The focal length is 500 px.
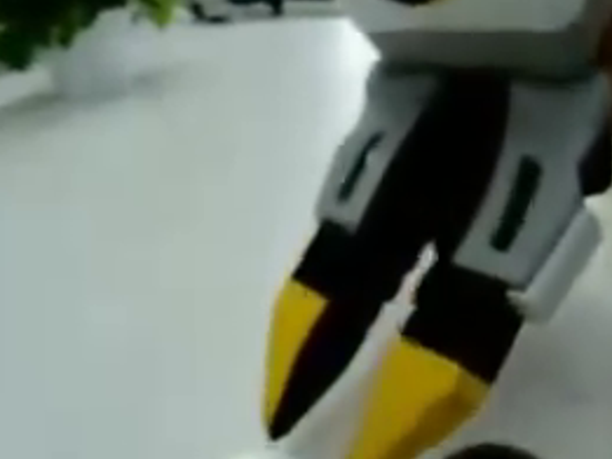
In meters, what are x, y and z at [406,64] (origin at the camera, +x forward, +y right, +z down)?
(0.157, 0.034, -0.055)

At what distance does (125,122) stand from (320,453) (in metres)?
0.460

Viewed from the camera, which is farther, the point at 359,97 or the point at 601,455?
the point at 359,97

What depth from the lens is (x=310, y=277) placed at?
0.496 ft

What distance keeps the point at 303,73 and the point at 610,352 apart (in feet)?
1.966

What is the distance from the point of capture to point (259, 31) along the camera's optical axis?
50.19 inches

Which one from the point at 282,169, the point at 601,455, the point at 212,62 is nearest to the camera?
the point at 601,455

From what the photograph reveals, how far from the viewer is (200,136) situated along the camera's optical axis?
454mm

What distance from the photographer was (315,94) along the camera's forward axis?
58.4cm

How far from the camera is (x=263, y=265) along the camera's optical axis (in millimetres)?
255

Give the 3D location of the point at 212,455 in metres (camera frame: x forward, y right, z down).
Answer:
(0.151, -0.030, 0.075)

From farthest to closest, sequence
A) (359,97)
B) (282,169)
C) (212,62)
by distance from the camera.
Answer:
(212,62), (359,97), (282,169)

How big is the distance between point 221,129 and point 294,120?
7.3 centimetres

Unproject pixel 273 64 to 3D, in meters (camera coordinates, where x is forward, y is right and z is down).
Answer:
(0.787, -0.049, -0.272)

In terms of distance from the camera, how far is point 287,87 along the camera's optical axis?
0.620 meters

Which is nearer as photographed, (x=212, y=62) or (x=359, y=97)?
(x=359, y=97)

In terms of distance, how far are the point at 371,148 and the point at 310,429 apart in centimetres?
9.6

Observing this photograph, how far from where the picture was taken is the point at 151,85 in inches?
27.67

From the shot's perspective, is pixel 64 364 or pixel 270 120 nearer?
pixel 64 364

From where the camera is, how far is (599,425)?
0.510 ft

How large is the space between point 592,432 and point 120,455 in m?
0.172

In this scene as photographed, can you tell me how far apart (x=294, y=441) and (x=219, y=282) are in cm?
10.4

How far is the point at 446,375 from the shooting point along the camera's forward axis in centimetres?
10.9
